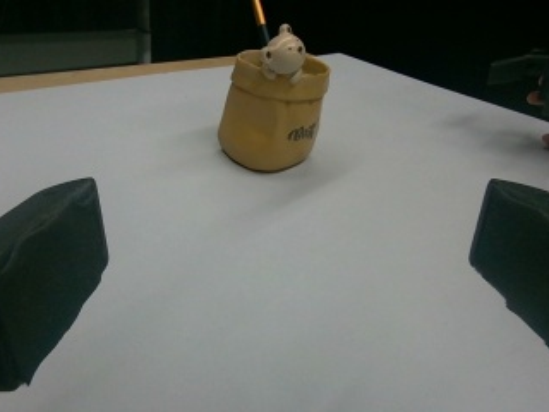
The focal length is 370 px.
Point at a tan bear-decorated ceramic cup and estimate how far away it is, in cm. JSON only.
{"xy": [271, 115], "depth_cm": 27.5}
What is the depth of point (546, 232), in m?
0.068
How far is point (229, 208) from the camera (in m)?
0.254
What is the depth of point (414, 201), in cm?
30.3
